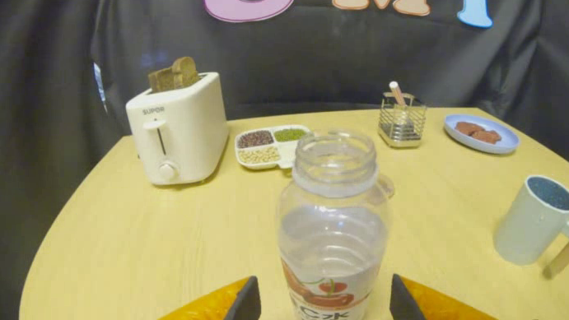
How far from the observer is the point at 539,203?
0.184 metres

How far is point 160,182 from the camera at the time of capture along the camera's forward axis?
1.355 feet

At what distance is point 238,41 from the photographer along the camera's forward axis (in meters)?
0.698

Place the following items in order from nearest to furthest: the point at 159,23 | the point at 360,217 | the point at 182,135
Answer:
the point at 360,217 < the point at 182,135 < the point at 159,23

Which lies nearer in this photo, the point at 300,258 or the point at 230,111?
the point at 300,258

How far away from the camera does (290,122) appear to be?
2.073ft

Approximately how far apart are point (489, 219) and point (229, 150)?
48.1 cm

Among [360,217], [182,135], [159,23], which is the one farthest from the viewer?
[159,23]

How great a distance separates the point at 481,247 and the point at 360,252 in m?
0.258

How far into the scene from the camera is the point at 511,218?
0.226 meters

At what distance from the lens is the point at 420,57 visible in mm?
754

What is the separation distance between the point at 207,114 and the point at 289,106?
436 millimetres

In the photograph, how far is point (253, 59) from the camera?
2.405 feet

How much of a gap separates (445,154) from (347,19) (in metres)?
0.533

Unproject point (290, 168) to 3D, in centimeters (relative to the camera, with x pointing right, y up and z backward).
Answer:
(0.9, -1.6, -45.7)

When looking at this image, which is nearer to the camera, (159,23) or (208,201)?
(208,201)

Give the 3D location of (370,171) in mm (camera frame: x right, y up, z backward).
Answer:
(38, -6, -114)

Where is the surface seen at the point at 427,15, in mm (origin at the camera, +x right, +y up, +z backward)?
(436, 567, -676)

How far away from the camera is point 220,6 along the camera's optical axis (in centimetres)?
63.1

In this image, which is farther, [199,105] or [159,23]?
[159,23]

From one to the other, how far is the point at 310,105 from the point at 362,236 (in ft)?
2.435

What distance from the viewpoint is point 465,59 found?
0.755 metres

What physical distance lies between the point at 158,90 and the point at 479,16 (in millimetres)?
1061
